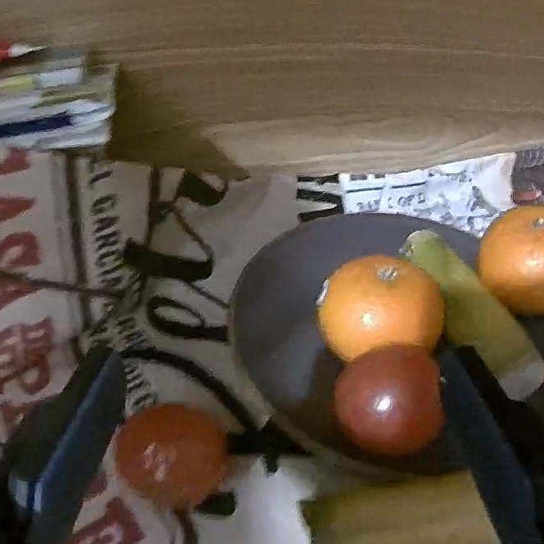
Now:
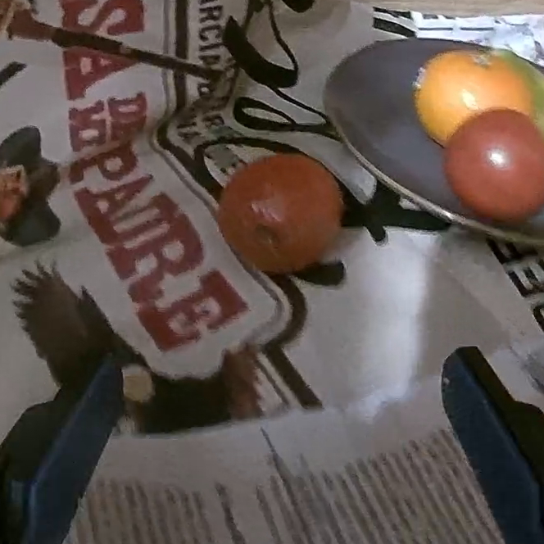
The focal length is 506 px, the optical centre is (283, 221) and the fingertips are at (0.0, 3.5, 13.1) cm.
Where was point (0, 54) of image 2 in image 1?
out of view
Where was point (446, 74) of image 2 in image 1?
[348, 293]
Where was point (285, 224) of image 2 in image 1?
[170, 478]
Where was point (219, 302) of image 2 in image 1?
[121, 529]
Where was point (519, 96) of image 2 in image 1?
[420, 316]
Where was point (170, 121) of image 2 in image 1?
[81, 334]
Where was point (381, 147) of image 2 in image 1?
[276, 374]
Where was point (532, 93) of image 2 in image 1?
[442, 299]
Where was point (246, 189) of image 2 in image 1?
[136, 441]
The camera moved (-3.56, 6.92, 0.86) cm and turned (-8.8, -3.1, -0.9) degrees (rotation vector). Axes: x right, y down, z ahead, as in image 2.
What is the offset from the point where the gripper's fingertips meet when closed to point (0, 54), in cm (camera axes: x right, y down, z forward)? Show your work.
In image 1: out of view, so can't triangulate
Depth: about 18.6 cm
Right of the camera: about -12.3 cm
Down from the camera: about -7.3 cm
From the fingertips = (right, down, depth) - fingertips = (-12.3, -7.3, 18.6) - (0.0, 3.5, 13.1) = (-12.3, -10.8, 5.5) cm
If I closed now, would that point be between the fingertips? no
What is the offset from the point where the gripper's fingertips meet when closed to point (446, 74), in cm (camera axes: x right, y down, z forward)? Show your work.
In image 1: (348, 293)
Lens distortion: too large to triangulate
Depth: about 22.4 cm
Right of the camera: about 7.7 cm
Down from the camera: about -7.0 cm
From the fingertips = (right, down, depth) - fingertips = (7.7, -7.0, 22.4) - (0.0, 3.5, 13.1) = (7.7, -10.5, 9.3) cm
If I closed now, would that point be between the fingertips? no
